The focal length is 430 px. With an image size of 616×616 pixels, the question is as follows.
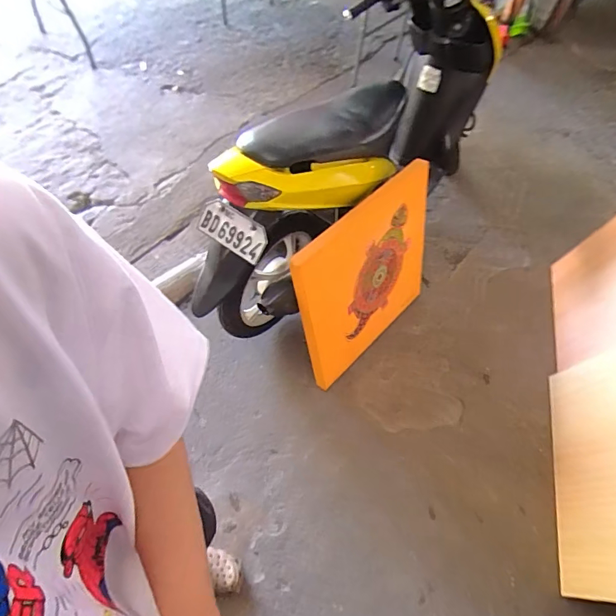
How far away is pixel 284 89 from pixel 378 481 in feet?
7.537

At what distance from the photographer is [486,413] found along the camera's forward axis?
1.571 metres

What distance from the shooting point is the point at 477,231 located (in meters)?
2.056

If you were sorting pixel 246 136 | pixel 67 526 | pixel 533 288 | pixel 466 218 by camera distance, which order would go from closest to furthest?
pixel 67 526, pixel 246 136, pixel 533 288, pixel 466 218

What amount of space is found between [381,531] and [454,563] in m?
0.232

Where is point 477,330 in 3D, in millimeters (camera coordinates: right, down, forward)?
(681, 89, 1733)

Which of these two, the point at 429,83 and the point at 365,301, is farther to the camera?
the point at 429,83

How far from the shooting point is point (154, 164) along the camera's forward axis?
2.249m

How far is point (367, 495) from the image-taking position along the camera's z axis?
1.404 m

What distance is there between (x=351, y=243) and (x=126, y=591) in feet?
3.422

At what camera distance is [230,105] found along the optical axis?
2.415 m

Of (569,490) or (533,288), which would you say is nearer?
(569,490)

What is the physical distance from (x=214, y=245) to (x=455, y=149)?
48.97 inches

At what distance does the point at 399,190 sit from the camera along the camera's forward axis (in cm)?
137.6

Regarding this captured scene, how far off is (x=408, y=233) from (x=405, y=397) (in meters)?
0.597

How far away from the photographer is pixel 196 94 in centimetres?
253.3

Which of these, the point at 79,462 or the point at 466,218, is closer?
the point at 79,462

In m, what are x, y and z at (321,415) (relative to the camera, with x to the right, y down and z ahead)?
(0.048, 0.382, 1.525)

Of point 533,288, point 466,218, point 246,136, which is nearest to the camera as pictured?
point 246,136

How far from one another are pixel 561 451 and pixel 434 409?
0.425 m

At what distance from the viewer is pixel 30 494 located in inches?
11.07

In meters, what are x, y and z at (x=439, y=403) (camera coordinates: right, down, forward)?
(0.484, 0.353, 1.587)

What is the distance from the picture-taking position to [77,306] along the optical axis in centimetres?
27.1
